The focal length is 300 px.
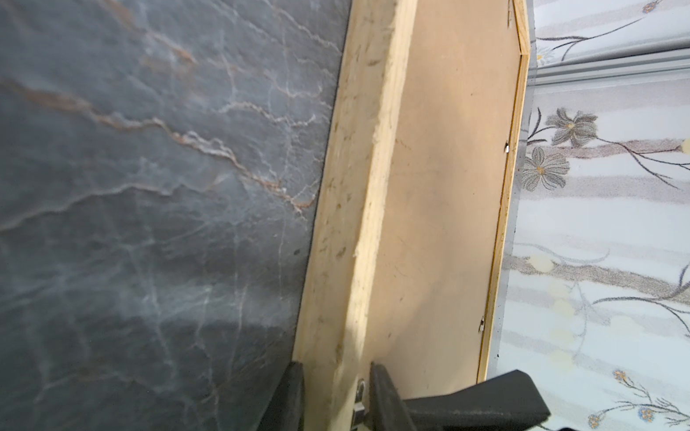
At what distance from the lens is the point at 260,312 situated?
0.090 meters

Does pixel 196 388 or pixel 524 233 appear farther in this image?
pixel 524 233

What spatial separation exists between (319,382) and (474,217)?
0.656 feet

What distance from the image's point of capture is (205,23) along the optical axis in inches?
2.61

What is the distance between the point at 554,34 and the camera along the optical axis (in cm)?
60.8

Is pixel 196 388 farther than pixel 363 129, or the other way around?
pixel 363 129

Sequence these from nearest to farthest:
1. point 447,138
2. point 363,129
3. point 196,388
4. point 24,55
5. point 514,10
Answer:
point 24,55
point 196,388
point 363,129
point 447,138
point 514,10

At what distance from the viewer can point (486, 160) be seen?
0.264m

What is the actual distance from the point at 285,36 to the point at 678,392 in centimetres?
84.4

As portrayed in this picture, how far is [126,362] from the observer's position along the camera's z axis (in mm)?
62

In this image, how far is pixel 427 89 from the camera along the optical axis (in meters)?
0.150

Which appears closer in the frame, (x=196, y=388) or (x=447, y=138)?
(x=196, y=388)

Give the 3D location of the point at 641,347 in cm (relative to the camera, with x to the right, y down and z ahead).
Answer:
(56.6, 23.5, 57.7)

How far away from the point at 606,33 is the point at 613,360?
60.7 centimetres

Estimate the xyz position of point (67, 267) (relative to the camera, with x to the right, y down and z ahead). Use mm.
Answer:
(-50, 9, 52)

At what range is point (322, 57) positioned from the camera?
99 mm

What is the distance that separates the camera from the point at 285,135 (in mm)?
89

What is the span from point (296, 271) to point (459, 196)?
150 millimetres

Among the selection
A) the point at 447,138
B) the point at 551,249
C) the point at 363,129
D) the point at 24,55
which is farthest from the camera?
the point at 551,249

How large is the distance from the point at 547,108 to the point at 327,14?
809 mm

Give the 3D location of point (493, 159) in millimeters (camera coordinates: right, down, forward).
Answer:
(144, -51, 288)

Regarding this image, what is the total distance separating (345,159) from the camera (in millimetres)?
101

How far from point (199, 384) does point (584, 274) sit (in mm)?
785
